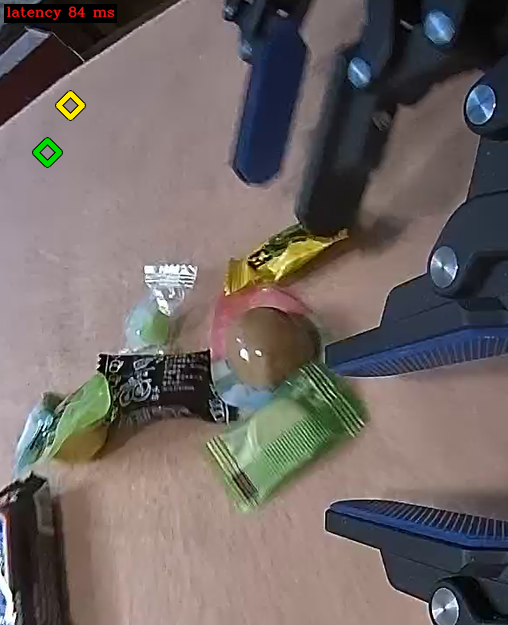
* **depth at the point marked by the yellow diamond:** 35 centimetres
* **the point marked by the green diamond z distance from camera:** 33 centimetres
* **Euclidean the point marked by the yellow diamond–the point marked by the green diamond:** 5 centimetres
